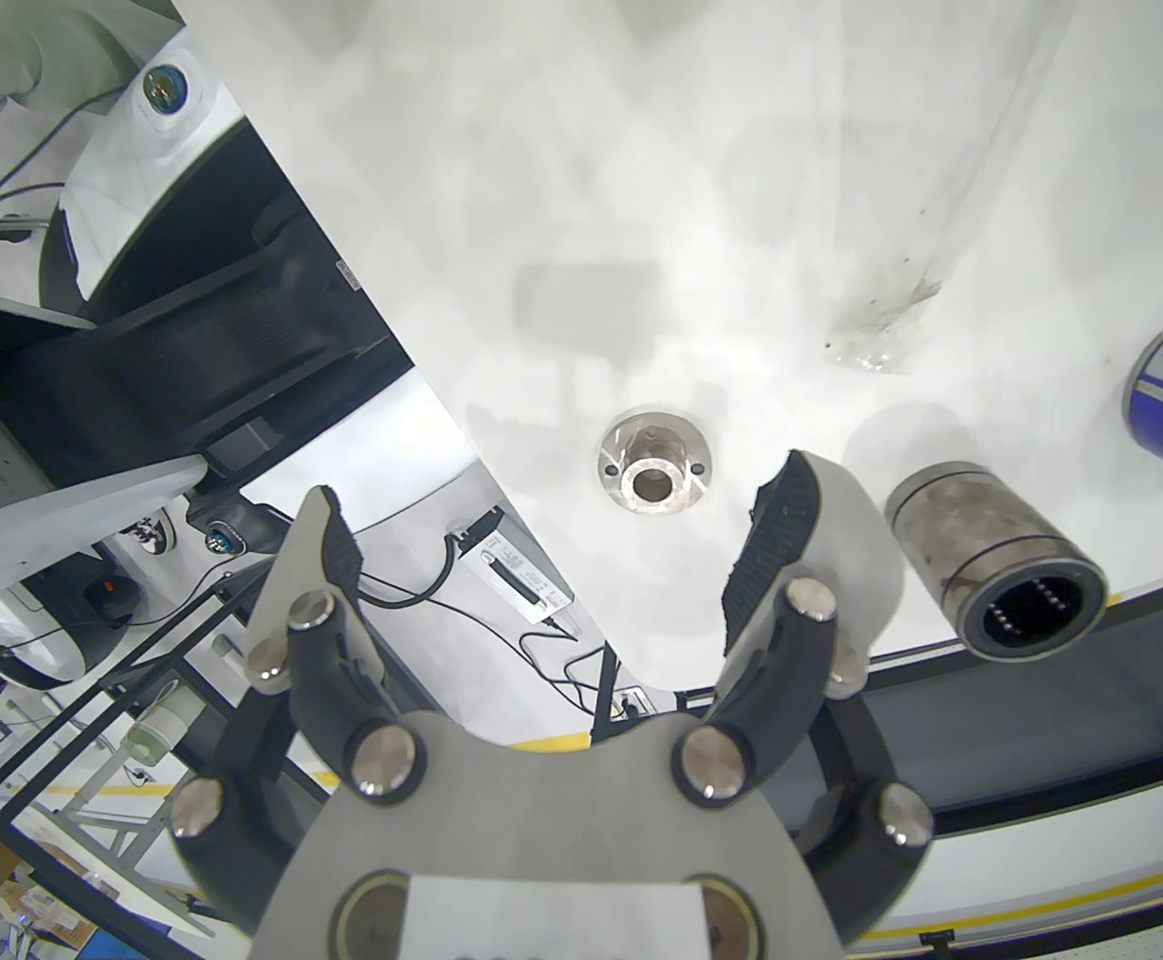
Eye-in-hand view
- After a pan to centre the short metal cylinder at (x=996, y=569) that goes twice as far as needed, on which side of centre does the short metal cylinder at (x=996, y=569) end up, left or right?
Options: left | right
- left
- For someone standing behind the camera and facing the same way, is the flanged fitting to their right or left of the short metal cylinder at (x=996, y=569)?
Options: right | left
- left
